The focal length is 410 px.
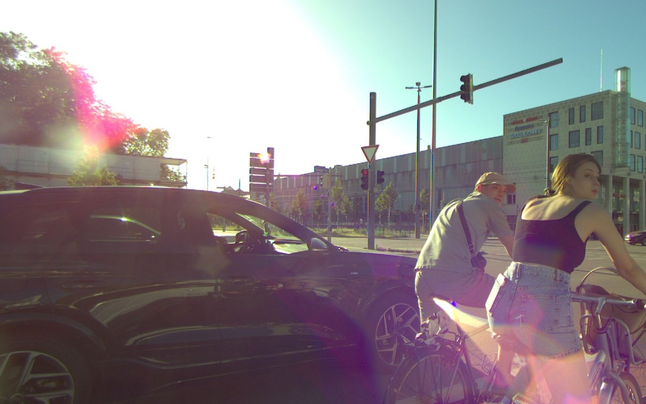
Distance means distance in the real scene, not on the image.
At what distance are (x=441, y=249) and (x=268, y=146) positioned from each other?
3211 centimetres

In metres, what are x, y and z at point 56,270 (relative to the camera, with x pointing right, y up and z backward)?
(-1.62, -0.41, -2.61)

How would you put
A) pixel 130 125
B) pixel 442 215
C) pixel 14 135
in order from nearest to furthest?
1. pixel 442 215
2. pixel 14 135
3. pixel 130 125

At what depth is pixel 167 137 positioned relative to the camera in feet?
221

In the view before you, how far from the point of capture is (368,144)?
1629 cm

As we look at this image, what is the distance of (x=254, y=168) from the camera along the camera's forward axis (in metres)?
33.2

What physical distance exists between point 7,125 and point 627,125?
81347 millimetres

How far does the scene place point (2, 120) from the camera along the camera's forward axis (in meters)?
47.4

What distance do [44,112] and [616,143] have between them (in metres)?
74.6

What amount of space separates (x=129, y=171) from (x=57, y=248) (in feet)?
156

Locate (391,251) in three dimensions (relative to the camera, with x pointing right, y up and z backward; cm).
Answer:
(79, -54, -466)

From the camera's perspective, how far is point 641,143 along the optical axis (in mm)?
62799

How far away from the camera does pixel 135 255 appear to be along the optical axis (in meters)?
2.96

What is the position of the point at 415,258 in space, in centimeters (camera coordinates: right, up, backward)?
(59, -34, -256)

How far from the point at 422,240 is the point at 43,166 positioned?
161 feet

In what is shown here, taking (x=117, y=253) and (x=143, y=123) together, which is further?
(x=143, y=123)

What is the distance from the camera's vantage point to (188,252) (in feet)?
9.92

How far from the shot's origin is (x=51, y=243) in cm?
282

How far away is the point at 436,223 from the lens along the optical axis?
2.58m

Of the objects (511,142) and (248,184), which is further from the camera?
(511,142)

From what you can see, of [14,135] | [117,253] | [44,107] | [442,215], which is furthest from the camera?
[44,107]

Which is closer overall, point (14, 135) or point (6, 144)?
point (6, 144)

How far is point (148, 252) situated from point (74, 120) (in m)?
64.4
